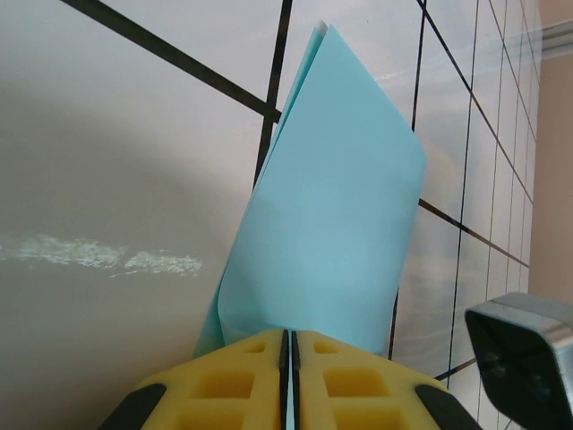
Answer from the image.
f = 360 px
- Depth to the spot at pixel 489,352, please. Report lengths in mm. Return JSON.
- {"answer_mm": 132}
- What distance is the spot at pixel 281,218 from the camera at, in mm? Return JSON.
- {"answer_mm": 105}
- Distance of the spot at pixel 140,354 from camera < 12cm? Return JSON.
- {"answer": true}
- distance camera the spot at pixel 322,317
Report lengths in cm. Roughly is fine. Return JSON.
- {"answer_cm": 12}
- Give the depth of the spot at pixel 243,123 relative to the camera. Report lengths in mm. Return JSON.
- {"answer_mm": 93}
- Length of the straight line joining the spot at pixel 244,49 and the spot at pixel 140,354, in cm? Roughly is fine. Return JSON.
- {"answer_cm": 8}
